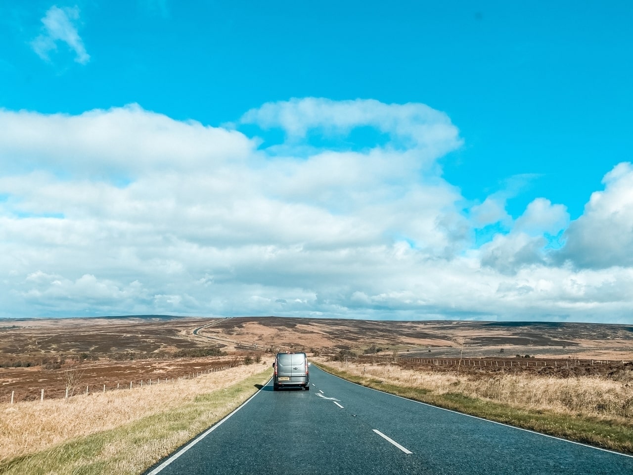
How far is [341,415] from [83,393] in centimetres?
3155

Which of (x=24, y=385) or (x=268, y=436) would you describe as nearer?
(x=268, y=436)

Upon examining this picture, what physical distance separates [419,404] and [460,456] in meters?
10.9

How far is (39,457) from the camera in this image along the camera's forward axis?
8.72 m

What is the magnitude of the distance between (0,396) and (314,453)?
42694mm

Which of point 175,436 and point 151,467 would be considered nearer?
point 151,467

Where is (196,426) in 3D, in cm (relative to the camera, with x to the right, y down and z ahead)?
(-355, 556, 1252)

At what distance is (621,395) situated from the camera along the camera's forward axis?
51.8 ft

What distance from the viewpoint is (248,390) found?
27.3m

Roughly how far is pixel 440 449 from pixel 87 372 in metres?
67.0

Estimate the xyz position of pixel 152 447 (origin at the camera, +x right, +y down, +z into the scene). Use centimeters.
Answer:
(-364, 463, 940)

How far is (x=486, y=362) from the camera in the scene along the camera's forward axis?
68500mm

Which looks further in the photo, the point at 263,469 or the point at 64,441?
the point at 64,441

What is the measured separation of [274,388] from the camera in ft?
93.4

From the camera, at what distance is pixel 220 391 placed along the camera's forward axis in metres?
25.1

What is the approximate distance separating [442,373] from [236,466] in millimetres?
38195

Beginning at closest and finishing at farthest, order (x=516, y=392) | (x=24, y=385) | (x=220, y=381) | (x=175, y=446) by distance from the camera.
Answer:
(x=175, y=446)
(x=516, y=392)
(x=220, y=381)
(x=24, y=385)

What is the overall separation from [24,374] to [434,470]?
74.2m

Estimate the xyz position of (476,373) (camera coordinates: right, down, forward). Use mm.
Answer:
(15201, 12858, 40250)

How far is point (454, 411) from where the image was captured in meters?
16.6

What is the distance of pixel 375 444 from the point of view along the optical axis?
31.8 ft

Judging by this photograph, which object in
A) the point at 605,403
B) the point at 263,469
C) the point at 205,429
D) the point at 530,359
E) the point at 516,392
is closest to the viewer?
the point at 263,469

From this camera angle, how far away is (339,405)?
59.3 ft
